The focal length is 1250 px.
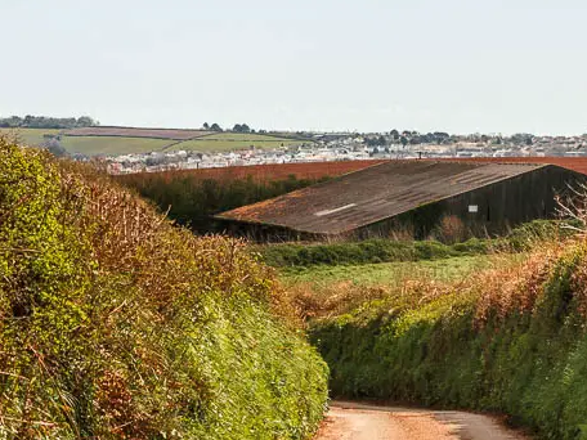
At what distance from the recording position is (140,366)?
12.1m

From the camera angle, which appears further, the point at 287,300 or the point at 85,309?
the point at 287,300

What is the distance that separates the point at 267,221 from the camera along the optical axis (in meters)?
62.2

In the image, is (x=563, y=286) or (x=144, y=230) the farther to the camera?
(x=563, y=286)

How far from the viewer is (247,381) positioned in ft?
55.5

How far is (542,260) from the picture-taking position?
26.9m

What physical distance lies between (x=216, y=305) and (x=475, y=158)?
55573mm

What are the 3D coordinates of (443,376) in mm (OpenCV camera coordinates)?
(4095, 4276, 33883)

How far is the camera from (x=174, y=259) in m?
16.3

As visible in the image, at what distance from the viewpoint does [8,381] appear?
30.1 feet

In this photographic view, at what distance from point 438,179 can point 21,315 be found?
54.8 m

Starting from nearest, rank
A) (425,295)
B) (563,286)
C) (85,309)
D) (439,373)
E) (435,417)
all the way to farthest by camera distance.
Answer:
(85,309) < (563,286) < (435,417) < (439,373) < (425,295)

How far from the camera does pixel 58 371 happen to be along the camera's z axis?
10468 mm

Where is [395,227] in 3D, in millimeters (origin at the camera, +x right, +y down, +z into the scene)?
(4804, 335, 58396)

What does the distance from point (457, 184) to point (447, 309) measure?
1029 inches

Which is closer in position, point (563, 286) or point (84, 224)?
point (84, 224)

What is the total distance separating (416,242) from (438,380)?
22.1 metres

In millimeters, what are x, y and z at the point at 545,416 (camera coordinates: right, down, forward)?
(4186, 3273, 20519)

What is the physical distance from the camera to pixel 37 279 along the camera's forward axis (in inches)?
421

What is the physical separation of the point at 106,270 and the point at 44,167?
122cm

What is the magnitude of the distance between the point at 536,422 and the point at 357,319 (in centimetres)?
2057

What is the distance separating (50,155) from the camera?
47.1 feet

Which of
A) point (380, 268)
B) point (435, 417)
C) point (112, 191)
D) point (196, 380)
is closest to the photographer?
point (196, 380)
